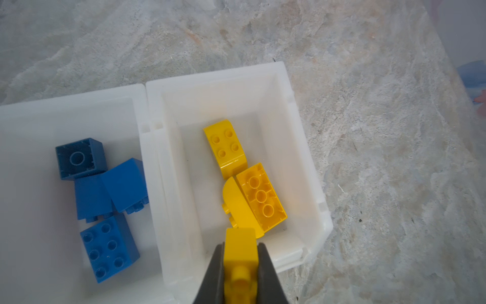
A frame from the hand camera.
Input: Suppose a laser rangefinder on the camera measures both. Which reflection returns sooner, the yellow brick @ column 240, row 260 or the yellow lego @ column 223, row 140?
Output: the yellow brick
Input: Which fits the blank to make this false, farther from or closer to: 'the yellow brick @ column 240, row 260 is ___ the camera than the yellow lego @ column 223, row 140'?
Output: farther from
